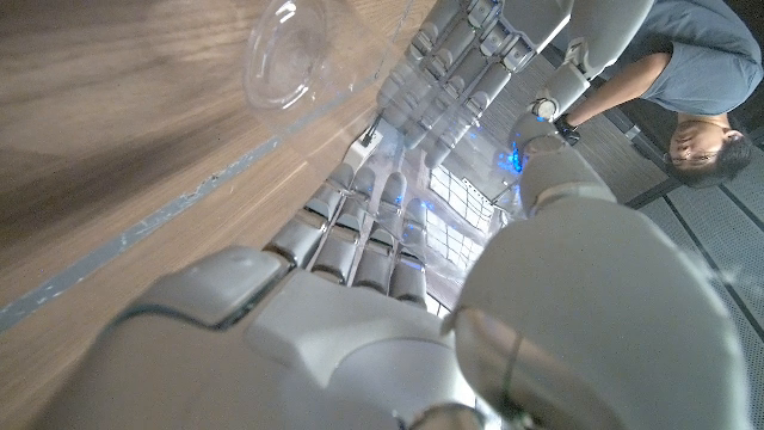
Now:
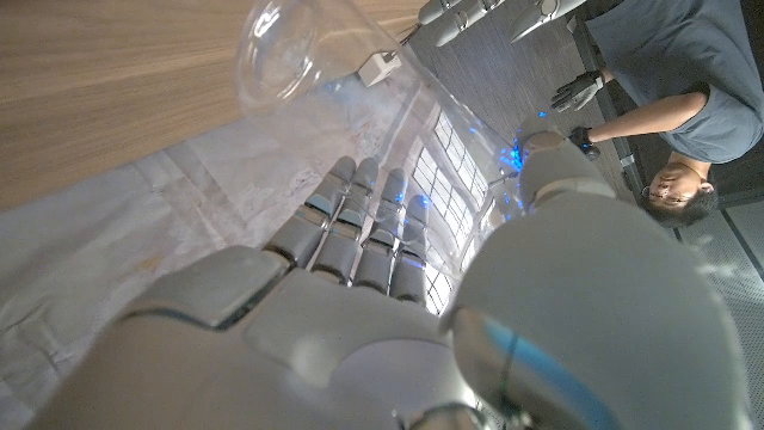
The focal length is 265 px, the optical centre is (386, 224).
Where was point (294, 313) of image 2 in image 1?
moved
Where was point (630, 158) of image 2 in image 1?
[635, 128]
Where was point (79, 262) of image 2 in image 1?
out of view
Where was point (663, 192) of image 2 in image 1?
[685, 154]
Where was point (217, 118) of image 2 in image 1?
hidden
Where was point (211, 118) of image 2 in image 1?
hidden
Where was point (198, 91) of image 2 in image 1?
hidden
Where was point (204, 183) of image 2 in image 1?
hidden
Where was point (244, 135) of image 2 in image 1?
hidden
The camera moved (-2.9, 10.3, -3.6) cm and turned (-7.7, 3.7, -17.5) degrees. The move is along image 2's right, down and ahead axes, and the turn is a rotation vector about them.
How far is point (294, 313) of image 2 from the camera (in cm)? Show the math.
Match in image 1: it moved, so can't triangulate
Depth ≈ 6.6 cm
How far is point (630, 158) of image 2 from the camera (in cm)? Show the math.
Match in image 1: (635, 128)
Lens distortion: small, but non-square pixels can throw off triangulation
Depth ≈ 168.6 cm
